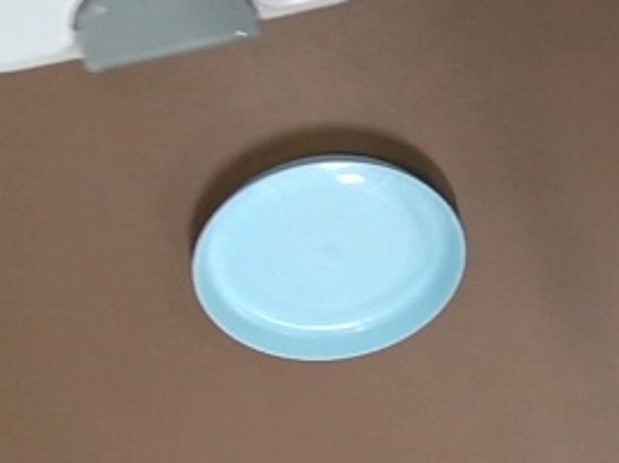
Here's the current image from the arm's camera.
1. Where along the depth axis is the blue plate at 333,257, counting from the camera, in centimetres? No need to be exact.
63 centimetres
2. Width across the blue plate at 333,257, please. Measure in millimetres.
188 millimetres
